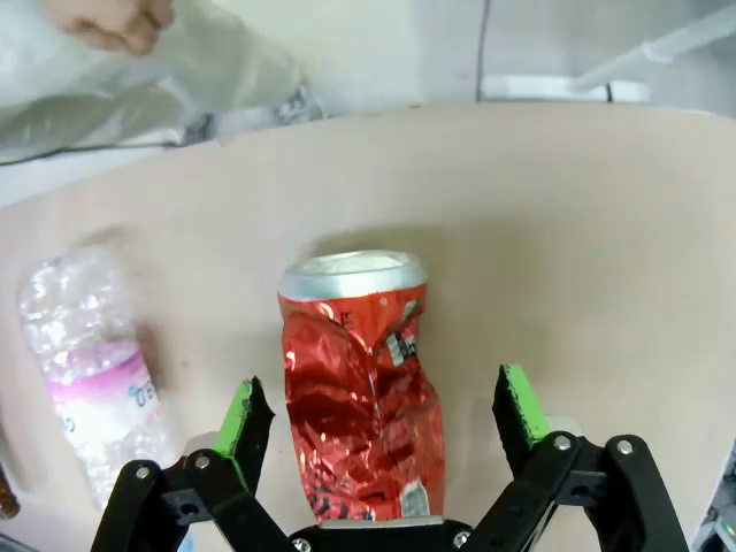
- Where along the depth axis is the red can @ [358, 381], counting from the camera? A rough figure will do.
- 5 inches.
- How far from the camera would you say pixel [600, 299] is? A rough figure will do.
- 6 inches.
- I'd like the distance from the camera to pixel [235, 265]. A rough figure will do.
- 7 inches.
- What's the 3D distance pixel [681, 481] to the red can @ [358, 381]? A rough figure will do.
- 8 inches.
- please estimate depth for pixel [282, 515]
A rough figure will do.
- 8 inches.
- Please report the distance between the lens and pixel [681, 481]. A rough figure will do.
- 7 inches.
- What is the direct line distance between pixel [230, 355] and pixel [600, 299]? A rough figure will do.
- 6 inches.
